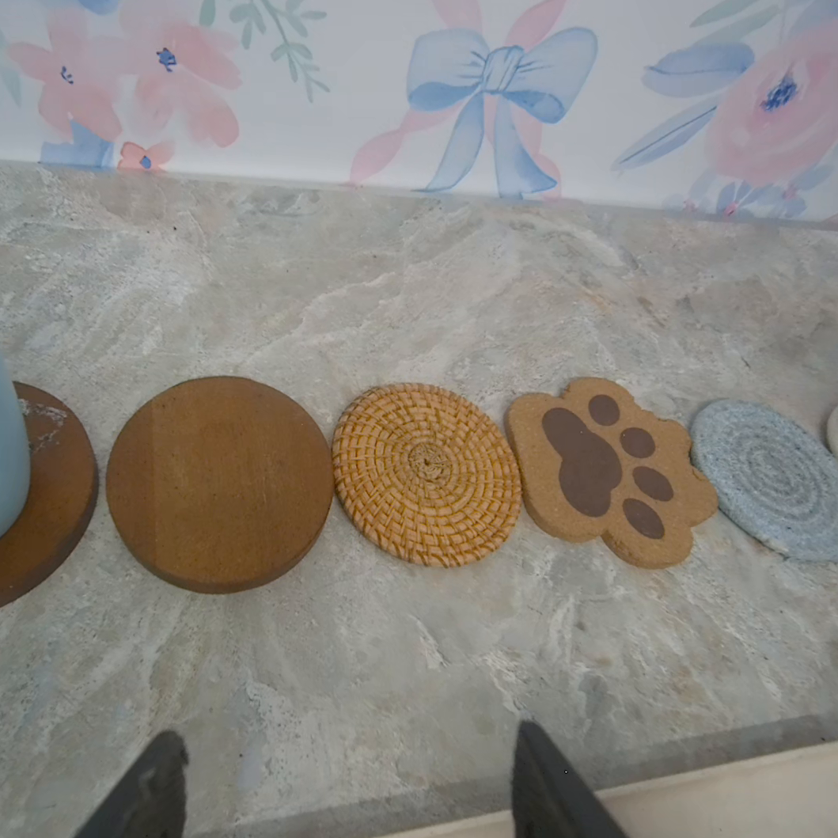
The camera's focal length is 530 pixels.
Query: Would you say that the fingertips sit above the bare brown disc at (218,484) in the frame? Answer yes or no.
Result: no
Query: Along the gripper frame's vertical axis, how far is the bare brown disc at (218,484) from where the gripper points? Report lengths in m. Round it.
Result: down: 0.04 meters
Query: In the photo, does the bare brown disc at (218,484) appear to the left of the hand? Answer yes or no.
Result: yes
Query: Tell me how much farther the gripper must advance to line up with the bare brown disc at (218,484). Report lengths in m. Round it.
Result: 0.16 meters
